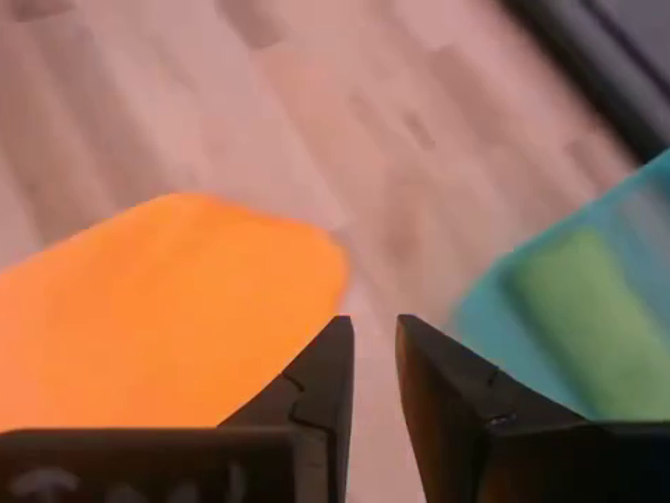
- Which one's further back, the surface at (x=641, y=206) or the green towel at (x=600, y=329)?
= surface at (x=641, y=206)
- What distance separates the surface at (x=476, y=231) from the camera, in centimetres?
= 31.6
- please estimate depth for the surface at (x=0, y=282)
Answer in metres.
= 0.219
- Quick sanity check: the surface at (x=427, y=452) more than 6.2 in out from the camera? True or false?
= false
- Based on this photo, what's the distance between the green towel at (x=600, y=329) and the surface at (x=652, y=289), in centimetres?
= 7.7
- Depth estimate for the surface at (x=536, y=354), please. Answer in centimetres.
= 29.5
